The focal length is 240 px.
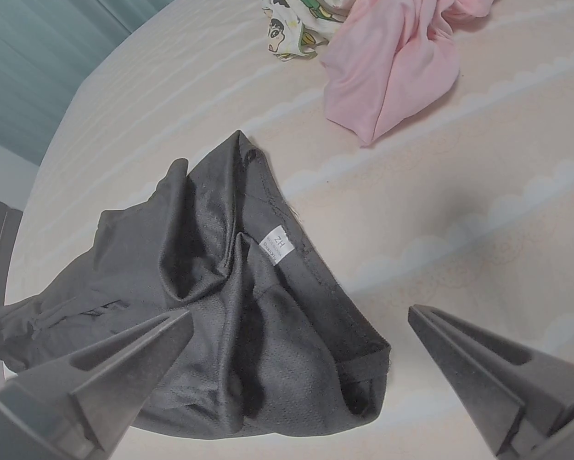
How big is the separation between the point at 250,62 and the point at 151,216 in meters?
0.210

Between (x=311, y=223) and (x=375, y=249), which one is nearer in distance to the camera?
(x=375, y=249)

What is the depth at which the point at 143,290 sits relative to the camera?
0.180 m

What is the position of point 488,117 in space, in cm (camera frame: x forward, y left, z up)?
(12.2, -14.1, 7.3)

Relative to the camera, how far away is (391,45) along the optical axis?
0.376 ft

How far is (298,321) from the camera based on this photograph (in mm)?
134

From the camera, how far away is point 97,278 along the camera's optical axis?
20.7cm

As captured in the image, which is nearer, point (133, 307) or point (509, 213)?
point (509, 213)

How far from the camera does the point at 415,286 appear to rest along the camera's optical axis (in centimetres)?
12.1

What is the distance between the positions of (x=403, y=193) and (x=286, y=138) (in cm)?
10.2

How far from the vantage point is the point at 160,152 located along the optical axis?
10.17 inches

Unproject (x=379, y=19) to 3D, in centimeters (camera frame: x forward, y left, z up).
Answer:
(11.6, -6.3, 14.0)

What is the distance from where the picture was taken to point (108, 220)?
8.57 inches

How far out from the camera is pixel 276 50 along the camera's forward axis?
21.4 cm

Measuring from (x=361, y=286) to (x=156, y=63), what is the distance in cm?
55.7

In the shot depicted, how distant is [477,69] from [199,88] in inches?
12.25

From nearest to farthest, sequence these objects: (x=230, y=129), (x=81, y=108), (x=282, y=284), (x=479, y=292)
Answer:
(x=479, y=292)
(x=282, y=284)
(x=230, y=129)
(x=81, y=108)

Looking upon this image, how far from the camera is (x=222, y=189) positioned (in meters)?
0.176

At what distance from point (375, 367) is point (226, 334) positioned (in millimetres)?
82

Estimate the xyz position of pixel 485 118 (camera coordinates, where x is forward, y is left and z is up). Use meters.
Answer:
(0.123, -0.138, 0.072)

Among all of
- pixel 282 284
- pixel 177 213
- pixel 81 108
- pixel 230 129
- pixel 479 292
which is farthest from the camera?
pixel 81 108

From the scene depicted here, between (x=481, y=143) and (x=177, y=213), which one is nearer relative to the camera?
(x=481, y=143)

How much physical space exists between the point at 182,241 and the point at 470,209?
193 mm
